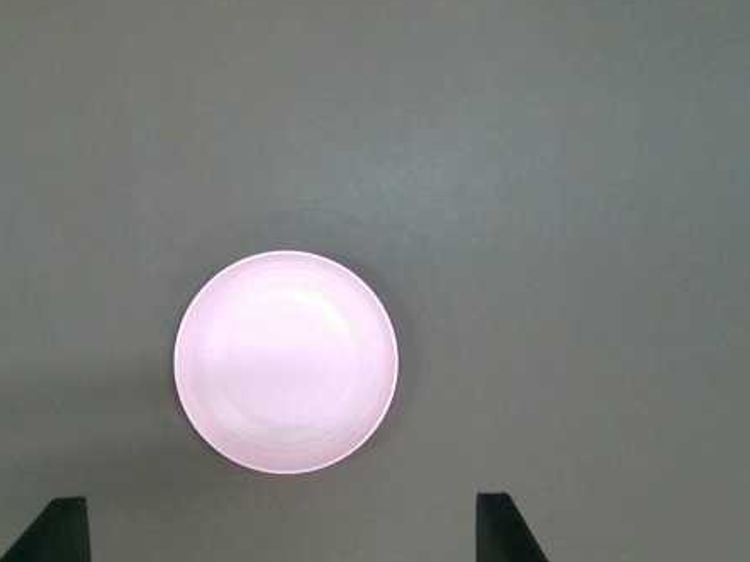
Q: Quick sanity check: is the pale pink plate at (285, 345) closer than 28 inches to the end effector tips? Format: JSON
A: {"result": true}
